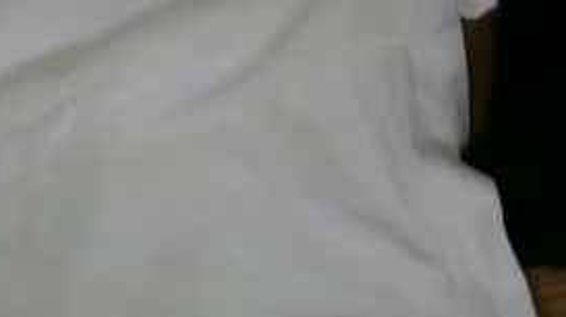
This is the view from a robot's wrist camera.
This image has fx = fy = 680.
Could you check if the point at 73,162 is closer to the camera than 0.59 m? Yes.
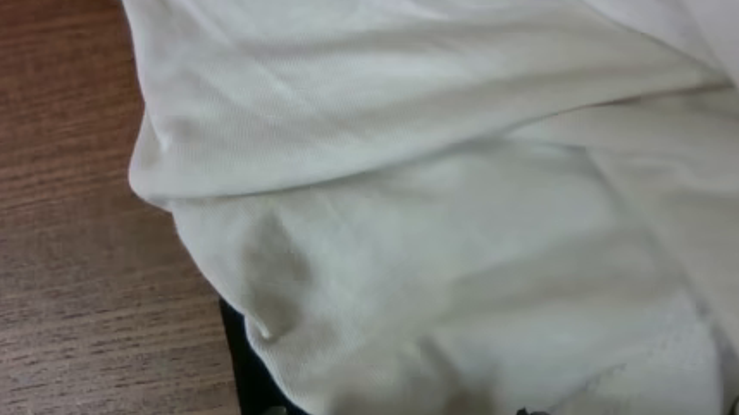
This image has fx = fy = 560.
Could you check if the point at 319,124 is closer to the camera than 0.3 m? Yes.
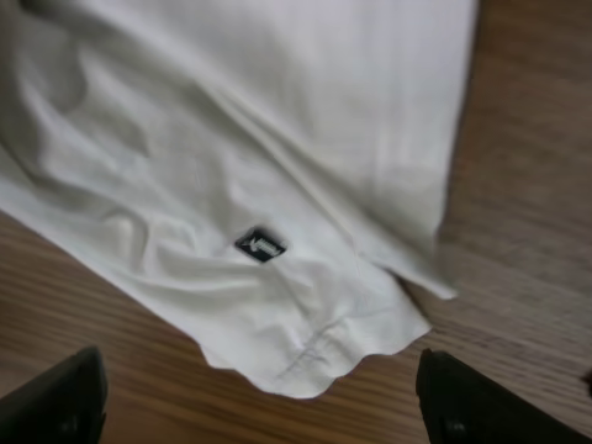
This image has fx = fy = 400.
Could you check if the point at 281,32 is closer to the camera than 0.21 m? Yes.
